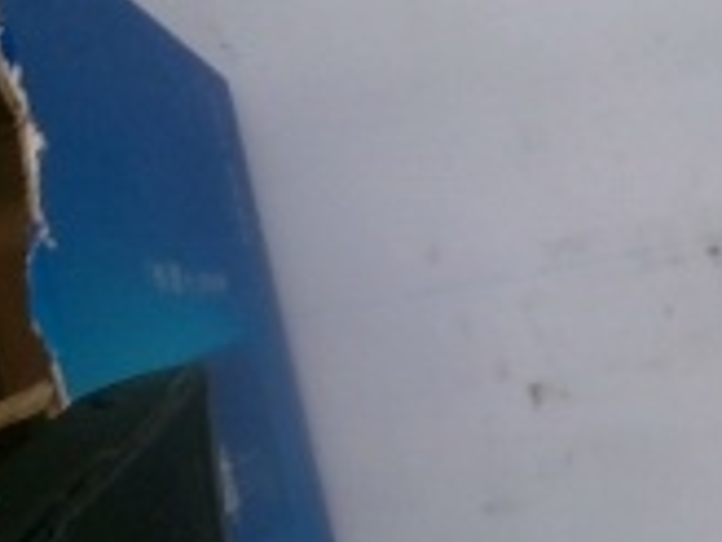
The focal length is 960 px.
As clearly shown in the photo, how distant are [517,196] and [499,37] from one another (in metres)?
0.053

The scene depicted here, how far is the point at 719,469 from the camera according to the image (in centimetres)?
30.6

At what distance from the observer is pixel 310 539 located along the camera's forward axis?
0.299 metres

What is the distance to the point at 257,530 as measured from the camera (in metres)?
0.250

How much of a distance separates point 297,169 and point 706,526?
18.4cm

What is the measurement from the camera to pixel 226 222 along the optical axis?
294 mm

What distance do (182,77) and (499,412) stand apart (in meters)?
0.143

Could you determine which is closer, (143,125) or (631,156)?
(143,125)

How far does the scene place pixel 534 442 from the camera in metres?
0.317

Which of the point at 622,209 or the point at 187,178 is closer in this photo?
the point at 187,178

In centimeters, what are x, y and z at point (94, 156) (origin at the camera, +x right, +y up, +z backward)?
(-5.2, 2.3, -20.7)

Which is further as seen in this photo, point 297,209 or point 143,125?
point 297,209

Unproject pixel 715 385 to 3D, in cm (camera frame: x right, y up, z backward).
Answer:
(11.9, -3.8, -30.7)

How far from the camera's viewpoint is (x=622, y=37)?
12.42 inches

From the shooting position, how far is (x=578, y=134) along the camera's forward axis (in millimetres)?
317

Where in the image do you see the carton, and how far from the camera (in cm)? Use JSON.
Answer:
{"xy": [134, 262], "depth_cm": 21.4}

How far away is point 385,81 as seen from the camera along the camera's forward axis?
12.94 inches

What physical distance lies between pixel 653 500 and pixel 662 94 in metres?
0.137
